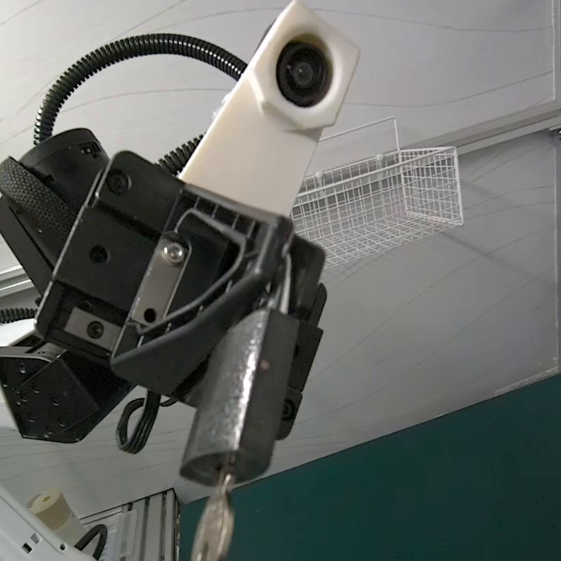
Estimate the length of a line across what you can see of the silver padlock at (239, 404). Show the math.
Physical size ≈ 3.3 cm
Edge pixels: (222, 483), (260, 308)
Size in pixels = √((260 − 222)² + (483 − 308)²) = 179 px
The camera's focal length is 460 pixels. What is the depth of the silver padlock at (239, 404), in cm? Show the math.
Distance = focal length × physical size / size in pixels = 460 × 3.3 / 179 = 8.5 cm
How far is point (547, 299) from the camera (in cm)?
77.6
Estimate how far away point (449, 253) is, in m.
0.726
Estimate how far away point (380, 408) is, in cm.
79.3
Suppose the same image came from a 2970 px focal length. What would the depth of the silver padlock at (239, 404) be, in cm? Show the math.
Distance = focal length × physical size / size in pixels = 2970 × 3.3 / 179 = 54.8 cm
